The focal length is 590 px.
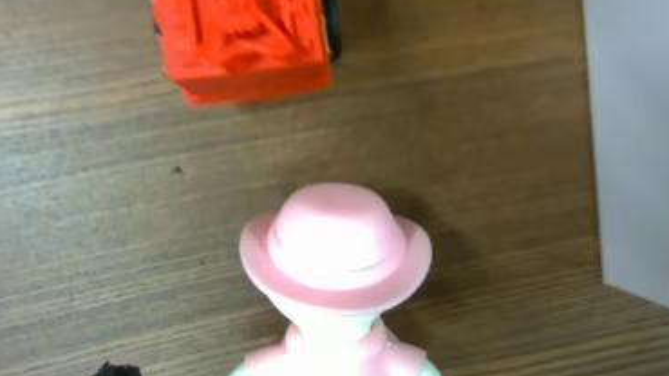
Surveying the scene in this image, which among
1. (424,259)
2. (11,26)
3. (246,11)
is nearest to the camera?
(246,11)

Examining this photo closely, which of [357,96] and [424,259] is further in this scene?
[357,96]

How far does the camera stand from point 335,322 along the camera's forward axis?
19.7 centimetres

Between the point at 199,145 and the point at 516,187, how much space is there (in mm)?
130

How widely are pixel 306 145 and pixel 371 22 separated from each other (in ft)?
0.186

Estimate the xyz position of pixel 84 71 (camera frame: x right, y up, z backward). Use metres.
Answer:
(-0.093, 0.044, -0.240)

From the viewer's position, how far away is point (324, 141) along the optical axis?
24.2cm

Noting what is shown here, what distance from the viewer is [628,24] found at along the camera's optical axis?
0.682ft

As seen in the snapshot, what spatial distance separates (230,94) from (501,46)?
4.49 inches

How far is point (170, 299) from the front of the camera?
0.242 meters

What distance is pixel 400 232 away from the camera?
20.4 cm

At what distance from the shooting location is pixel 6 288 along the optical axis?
24.1 cm

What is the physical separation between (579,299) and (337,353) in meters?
0.114

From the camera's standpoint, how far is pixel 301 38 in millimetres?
175

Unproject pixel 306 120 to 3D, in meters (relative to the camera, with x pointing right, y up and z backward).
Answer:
(-0.010, 0.027, -0.241)

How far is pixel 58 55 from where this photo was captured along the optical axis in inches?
9.44

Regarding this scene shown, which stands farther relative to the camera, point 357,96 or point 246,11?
point 357,96

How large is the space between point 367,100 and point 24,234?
140 millimetres

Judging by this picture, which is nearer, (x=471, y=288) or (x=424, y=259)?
(x=424, y=259)

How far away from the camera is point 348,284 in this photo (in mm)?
190

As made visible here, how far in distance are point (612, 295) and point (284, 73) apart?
17.2cm

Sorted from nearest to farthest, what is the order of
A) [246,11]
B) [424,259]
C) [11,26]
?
1. [246,11]
2. [424,259]
3. [11,26]

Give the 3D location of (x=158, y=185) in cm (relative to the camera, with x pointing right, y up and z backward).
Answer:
(-6.7, 0.1, -24.1)
